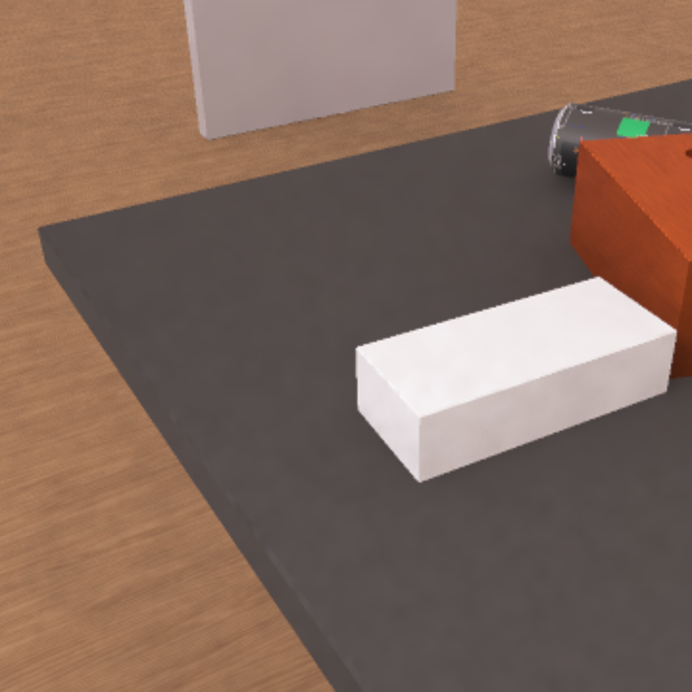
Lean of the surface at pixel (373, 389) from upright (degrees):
0 degrees
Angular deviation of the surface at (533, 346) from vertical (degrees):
90 degrees
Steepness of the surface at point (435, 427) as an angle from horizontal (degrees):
90 degrees
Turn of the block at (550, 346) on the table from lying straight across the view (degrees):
25 degrees
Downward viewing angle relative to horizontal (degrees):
33 degrees
